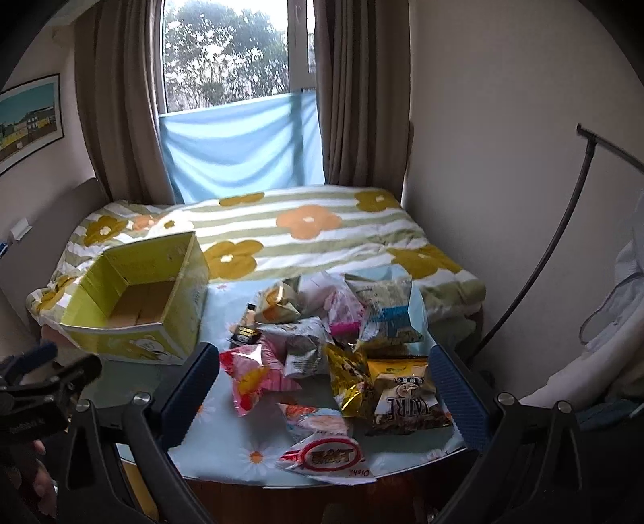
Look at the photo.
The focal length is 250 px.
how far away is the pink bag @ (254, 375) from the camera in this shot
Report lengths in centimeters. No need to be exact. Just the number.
29

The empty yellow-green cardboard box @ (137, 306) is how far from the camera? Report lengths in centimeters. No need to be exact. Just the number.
43

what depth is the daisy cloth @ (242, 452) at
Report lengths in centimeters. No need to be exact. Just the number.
25

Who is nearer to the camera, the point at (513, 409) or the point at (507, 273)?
point at (513, 409)

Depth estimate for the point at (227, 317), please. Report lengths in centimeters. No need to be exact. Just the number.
43

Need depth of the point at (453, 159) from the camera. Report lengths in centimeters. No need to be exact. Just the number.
85

